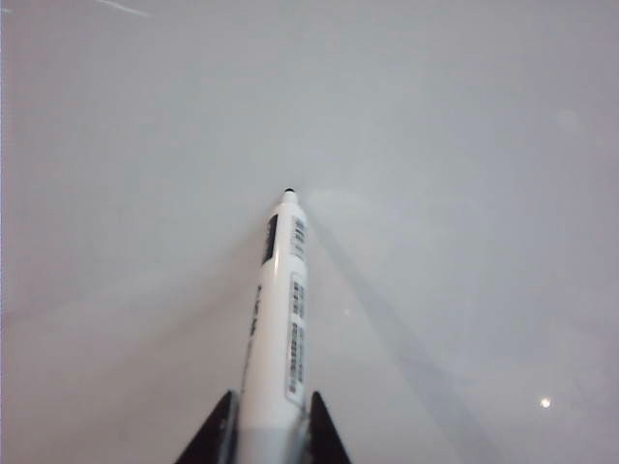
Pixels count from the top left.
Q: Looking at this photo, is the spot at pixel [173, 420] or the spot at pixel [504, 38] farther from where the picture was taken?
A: The spot at pixel [173, 420]
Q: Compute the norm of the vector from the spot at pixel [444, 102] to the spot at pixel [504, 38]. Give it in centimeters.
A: 2.9 cm
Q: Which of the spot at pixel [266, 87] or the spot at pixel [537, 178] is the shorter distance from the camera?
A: The spot at pixel [537, 178]
